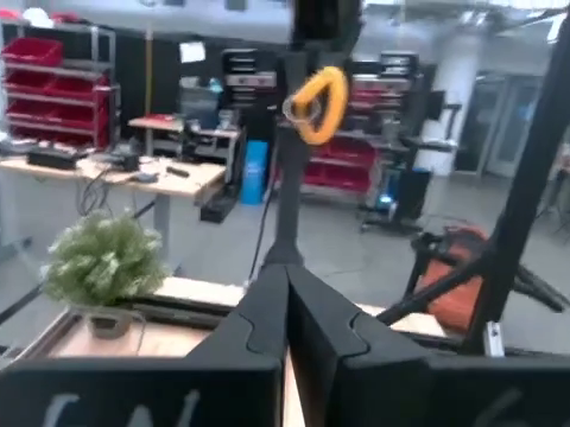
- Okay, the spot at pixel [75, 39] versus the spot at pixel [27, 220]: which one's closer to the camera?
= spot at pixel [27, 220]
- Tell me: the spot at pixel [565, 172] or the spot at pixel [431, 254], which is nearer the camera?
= spot at pixel [431, 254]
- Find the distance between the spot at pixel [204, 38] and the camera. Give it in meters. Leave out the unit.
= 4.65
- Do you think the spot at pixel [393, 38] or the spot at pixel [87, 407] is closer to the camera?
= spot at pixel [87, 407]
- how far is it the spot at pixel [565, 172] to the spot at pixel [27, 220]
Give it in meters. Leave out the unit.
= 6.04
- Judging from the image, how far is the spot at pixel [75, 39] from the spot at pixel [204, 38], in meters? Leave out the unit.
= 1.57
